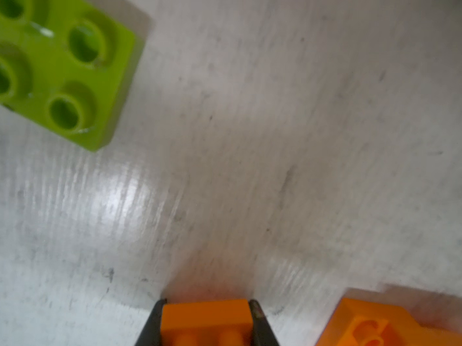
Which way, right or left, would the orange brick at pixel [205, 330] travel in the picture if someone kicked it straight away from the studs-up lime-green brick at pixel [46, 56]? Right.
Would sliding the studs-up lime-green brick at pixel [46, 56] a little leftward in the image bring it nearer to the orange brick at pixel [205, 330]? No.
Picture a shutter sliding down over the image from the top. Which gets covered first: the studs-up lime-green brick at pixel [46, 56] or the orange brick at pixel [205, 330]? The studs-up lime-green brick.
